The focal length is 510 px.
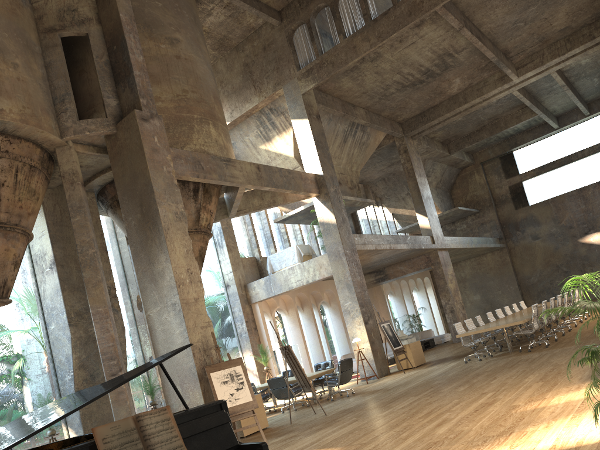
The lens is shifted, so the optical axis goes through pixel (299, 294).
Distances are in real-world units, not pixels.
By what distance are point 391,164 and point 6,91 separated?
1899 cm

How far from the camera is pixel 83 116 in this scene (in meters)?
11.9

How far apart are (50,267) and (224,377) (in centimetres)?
534

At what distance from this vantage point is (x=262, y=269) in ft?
62.5

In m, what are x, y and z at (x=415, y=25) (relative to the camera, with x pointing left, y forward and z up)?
(-3.27, 14.53, 7.60)

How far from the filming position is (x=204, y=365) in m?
9.25

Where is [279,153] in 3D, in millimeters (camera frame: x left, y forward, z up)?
(705, 17952, 4910)

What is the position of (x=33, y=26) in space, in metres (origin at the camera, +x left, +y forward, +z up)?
(5.08, 9.80, 5.10)

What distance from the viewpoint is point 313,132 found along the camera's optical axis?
1550 centimetres

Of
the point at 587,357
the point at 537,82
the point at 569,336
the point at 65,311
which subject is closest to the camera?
the point at 587,357

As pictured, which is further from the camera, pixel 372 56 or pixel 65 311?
pixel 372 56

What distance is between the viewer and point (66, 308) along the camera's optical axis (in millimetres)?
11260

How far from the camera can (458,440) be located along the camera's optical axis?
18.8 ft

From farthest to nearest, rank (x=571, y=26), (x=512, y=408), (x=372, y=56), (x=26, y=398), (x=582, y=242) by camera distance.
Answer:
(x=26, y=398)
(x=582, y=242)
(x=571, y=26)
(x=372, y=56)
(x=512, y=408)

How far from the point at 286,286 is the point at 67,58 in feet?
28.9

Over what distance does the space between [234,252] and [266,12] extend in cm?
764

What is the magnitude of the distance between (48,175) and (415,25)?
35.0 feet

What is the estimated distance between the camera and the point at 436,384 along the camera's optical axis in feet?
34.6

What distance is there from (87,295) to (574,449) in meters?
8.32

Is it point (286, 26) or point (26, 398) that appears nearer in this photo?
point (286, 26)

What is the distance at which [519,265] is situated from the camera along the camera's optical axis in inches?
1106

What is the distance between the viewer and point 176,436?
2370 mm

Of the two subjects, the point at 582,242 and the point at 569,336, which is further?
the point at 582,242
